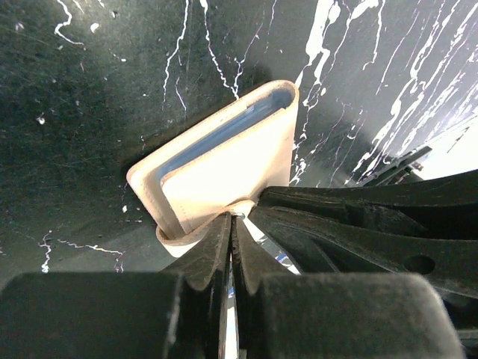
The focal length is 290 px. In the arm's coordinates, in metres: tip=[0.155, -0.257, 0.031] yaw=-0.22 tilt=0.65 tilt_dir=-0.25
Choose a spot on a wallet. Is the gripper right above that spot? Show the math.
Wallet: at (213, 170)
Spot straight below the gripper: (210, 195)
Error right in the picture ≈ -0.006 m
Error up in the picture ≈ 0.040 m
Picture right, in the arm's axes = (cos(yaw), sin(yaw)) = (cos(-0.22), sin(-0.22)) = (0.976, -0.218)
Picture up, in the arm's axes = (-sin(yaw), cos(yaw)) = (0.218, 0.976)
Move = error right * picture right + error up * picture up = -0.006 * (0.976, -0.218) + 0.040 * (0.218, 0.976) = (0.003, 0.040) m
Goal = tip + move = (0.155, -0.257) + (0.003, 0.040) = (0.158, -0.217) m
Distance to move = sqrt(0.003^2 + 0.040^2) = 0.040 m
Lined up (within 0.02 m)? 0.040 >= 0.02, so no
